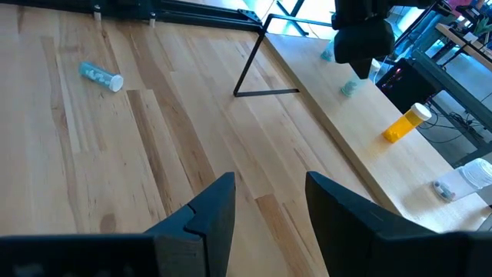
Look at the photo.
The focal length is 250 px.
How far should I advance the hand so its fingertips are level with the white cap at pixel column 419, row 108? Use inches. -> 8.9 in
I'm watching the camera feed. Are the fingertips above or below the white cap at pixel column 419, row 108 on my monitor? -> below
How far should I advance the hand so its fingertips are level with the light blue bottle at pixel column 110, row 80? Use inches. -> 12.1 in
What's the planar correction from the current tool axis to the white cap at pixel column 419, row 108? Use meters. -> right 0.213 m, down 0.022 m
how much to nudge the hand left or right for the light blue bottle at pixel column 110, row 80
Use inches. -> left 9.3 in
